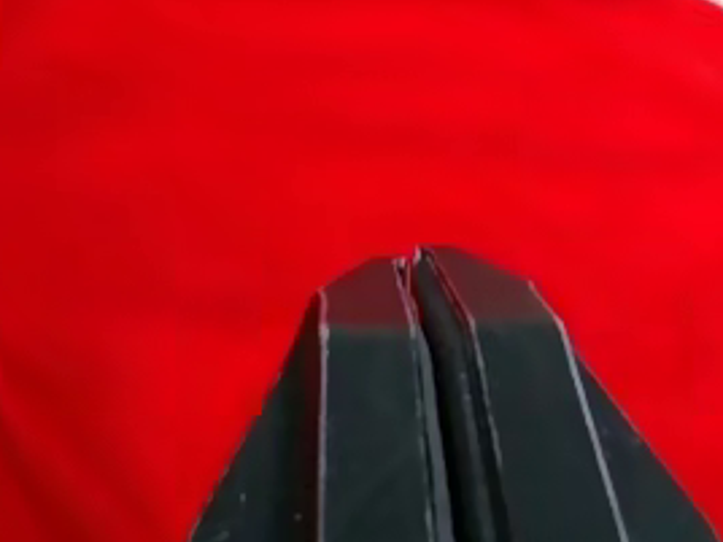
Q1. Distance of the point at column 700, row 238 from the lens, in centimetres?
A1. Estimated at 21.4cm.

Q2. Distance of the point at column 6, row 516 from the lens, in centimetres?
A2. Estimated at 13.9cm.

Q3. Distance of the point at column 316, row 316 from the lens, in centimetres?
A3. Estimated at 7.7cm.

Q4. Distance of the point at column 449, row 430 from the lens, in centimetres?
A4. Estimated at 6.9cm.

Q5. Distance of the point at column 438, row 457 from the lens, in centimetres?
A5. Estimated at 6.6cm.

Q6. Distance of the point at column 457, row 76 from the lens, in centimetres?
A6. Estimated at 23.8cm.

